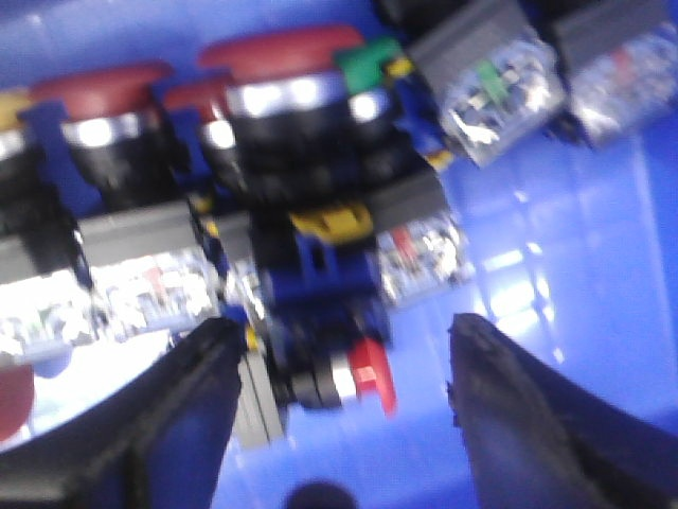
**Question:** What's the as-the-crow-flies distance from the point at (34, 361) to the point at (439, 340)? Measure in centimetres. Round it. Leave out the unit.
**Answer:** 14

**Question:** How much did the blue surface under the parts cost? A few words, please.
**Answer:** Can't tell from a photo.

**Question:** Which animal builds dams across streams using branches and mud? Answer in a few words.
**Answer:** The beaver.

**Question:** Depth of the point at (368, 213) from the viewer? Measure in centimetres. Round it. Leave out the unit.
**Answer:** 14

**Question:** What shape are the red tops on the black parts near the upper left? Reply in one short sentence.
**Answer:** They look rounded and fairly flat, like caps.

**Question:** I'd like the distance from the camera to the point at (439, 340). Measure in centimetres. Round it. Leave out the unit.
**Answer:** 21

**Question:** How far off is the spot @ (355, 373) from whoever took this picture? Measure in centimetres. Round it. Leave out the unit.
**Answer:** 16

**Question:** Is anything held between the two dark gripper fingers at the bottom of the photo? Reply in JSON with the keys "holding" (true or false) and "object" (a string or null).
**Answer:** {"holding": false, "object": null}

